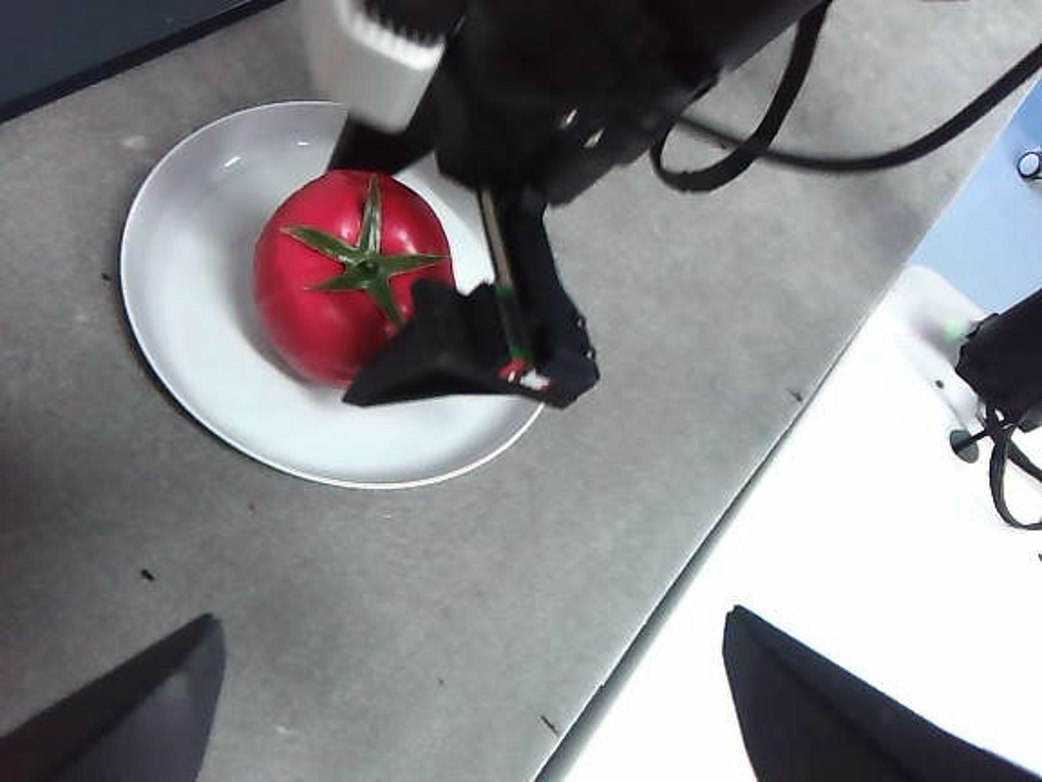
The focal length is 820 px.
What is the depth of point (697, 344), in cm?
41.9
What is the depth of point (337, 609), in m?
0.307
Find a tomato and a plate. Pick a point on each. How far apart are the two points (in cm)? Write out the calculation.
Tomato: pixel (344, 252), depth: about 28.9 cm
Plate: pixel (203, 207), depth: about 34.8 cm
Difference in the image plane: about 7.6 cm
Depth difference = 34.8 - 28.9 = 5.9 cm
Distance = sqrt(difference in the image plane^2 + depth difference^2) = sqrt(7.6^2 + 5.9^2) = 9.6 cm
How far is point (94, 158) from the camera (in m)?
0.346
